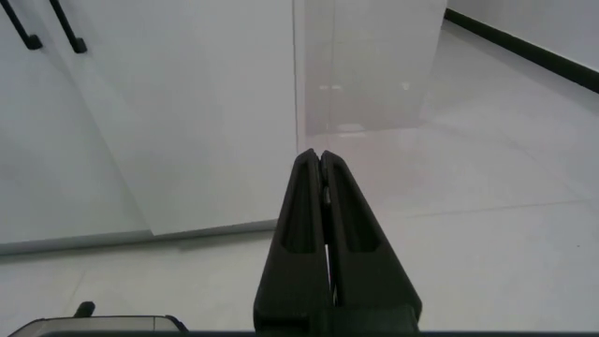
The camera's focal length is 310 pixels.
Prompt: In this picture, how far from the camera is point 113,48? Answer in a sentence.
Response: The camera sees point 113,48 at a depth of 52.1cm.

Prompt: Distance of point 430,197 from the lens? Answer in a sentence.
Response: Relative to the camera, point 430,197 sits at a depth of 100.3cm.

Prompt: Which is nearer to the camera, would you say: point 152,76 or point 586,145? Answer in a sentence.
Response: Of point 152,76 and point 586,145, the one in front from the camera's view is point 152,76.

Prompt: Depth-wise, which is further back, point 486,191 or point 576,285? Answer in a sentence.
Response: As for point 486,191 and point 576,285, the farther away is point 486,191.

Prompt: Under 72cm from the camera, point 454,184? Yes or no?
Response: No.

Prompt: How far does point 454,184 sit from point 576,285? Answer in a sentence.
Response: Measured point to point, point 576,285 and point 454,184 are 40.4cm apart.

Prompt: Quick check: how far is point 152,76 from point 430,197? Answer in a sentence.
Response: distance from point 152,76 to point 430,197 is roughly 87.3cm

